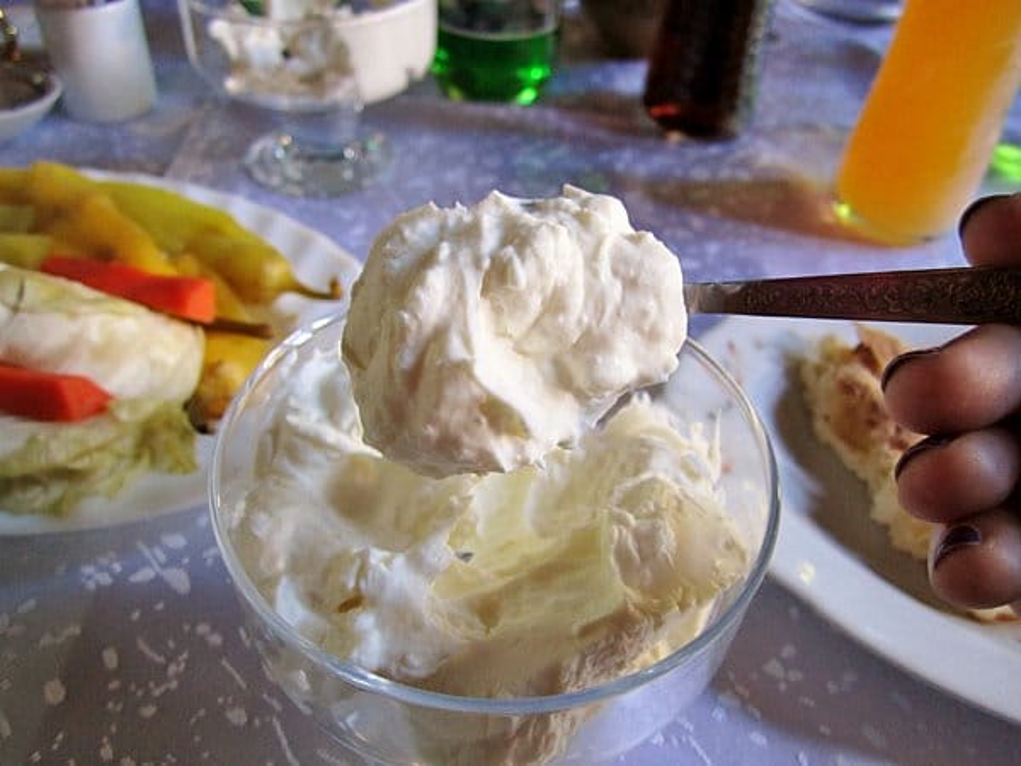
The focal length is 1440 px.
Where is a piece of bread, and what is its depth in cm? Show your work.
Pixel: (868, 431)
Edges: (827, 336), (977, 618)
Size in pixels = √((977 − 827)² + (618 − 336)²) = 319 px
Actual size ≈ 7.1 cm
Depth = focal length × actual size ÷ size in pixels = 1440 × 7.1 ÷ 319 = 32.1 cm
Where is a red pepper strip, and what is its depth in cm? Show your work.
Pixel: (140, 286)
Edges: (43, 261), (215, 305)
Size in pixels = √((215 − 43)² + (305 − 261)²) = 178 px
Actual size ≈ 4.1 cm
Depth = focal length × actual size ÷ size in pixels = 1440 × 4.1 ÷ 178 = 33.2 cm
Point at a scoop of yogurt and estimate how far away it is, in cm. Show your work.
Pixel: (506, 329)
Edges: (353, 387), (679, 264)
Size in pixels = √((679 − 353)² + (387 − 264)²) = 348 px
Actual size ≈ 5.5 cm
Depth = focal length × actual size ÷ size in pixels = 1440 × 5.5 ÷ 348 = 22.8 cm
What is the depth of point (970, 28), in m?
0.366
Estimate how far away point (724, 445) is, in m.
0.283
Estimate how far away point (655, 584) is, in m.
0.242
